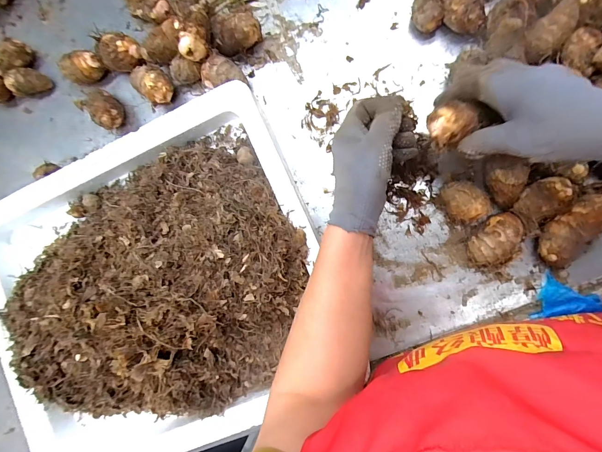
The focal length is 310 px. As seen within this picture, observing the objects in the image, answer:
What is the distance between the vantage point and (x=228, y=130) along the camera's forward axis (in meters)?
0.407

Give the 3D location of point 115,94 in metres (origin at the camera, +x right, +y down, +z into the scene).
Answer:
(-0.274, -0.194, 0.462)

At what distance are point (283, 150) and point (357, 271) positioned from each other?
0.199m

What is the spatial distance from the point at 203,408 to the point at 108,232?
0.774ft

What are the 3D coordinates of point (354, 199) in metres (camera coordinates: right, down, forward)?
(0.050, -0.024, 0.290)

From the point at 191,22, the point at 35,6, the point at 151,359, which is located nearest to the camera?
the point at 151,359

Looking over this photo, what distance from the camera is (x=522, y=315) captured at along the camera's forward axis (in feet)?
1.169

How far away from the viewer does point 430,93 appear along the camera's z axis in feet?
1.279

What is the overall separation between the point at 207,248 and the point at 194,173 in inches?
3.87

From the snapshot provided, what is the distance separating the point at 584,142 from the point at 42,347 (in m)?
0.572

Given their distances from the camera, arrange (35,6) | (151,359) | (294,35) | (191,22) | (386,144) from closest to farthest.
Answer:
(386,144) → (151,359) → (191,22) → (294,35) → (35,6)

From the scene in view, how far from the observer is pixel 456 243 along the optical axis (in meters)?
0.382

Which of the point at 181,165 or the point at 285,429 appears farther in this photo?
the point at 181,165

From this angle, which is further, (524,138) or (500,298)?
(500,298)

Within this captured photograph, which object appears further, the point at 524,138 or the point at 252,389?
the point at 252,389

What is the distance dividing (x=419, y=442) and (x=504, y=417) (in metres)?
0.045

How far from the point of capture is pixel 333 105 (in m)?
0.408

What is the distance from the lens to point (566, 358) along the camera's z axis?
20.5cm

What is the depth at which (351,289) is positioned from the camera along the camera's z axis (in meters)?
0.300

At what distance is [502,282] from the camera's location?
372mm

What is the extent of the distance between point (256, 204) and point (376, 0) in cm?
31.1

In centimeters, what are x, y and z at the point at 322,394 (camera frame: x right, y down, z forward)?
(1.9, 14.9, 27.6)
